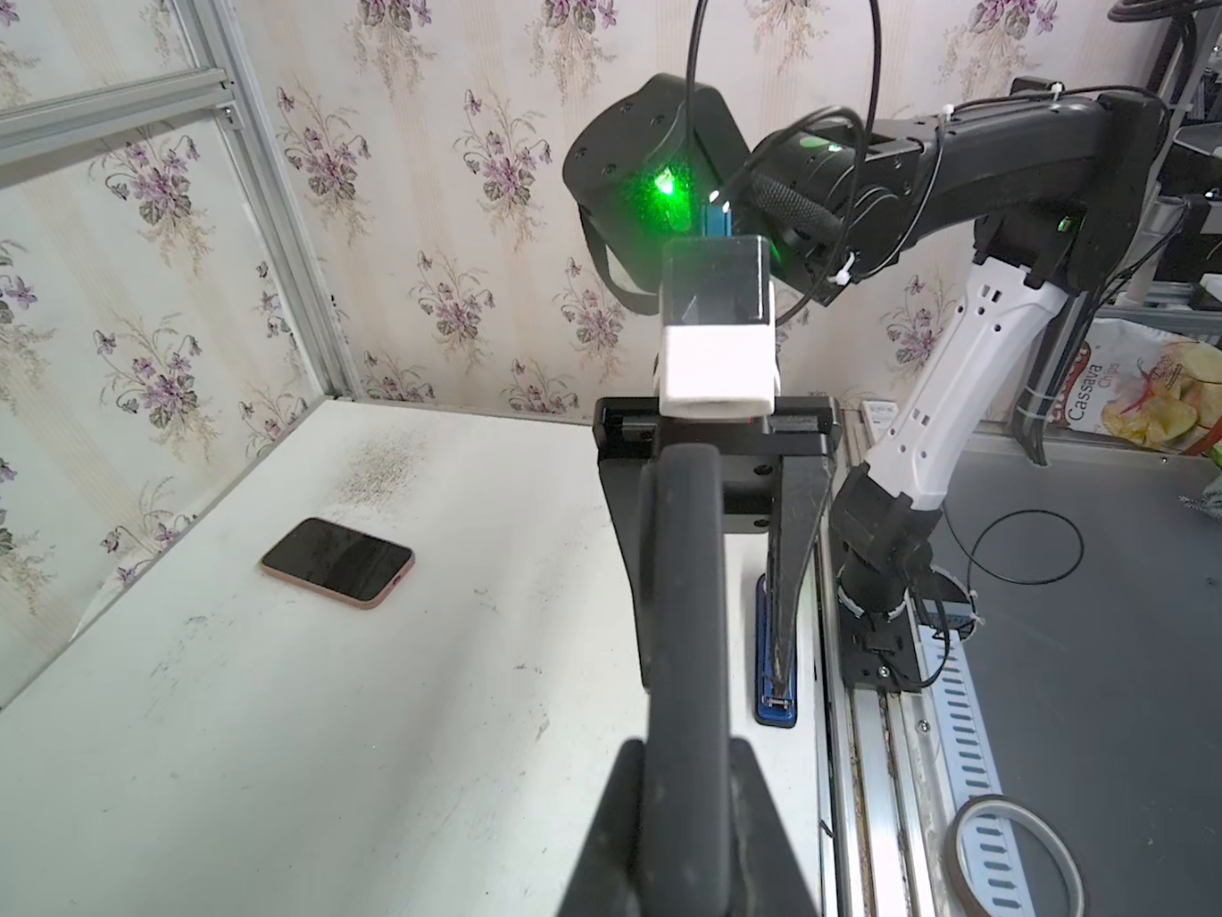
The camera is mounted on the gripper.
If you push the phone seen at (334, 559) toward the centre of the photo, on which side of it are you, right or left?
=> Left
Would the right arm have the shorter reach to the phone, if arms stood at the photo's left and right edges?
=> No
